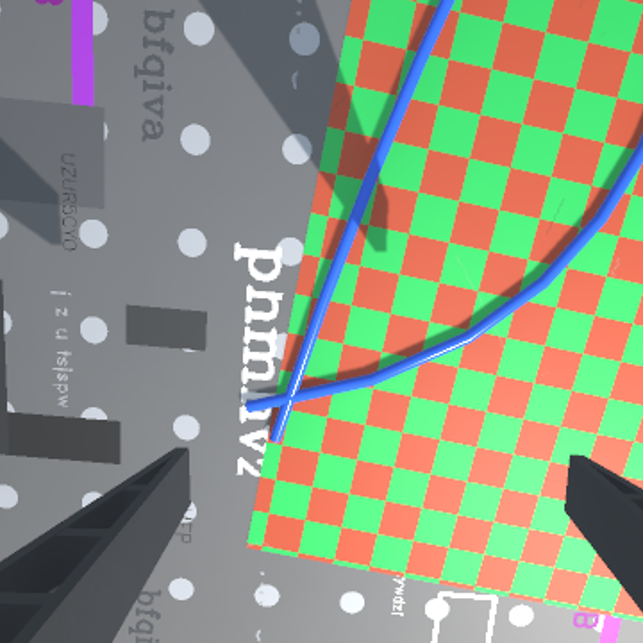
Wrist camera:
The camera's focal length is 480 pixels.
Q: How far from the camera would you say point 584,247 is?
(1) 7.9 inches
(2) 4.2 inches
(3) 2.3 inches
A: 1
Q: To center point 584,247 on the gripper's axis, what sideways and vertical motion is required?
(1) 3.5 inches to the left and 2.5 inches up
(2) 3.5 inches to the left and 2.5 inches down
(3) 3.5 inches to the right and 2.5 inches up
(4) 3.5 inches to the right and 2.5 inches down
A: 3
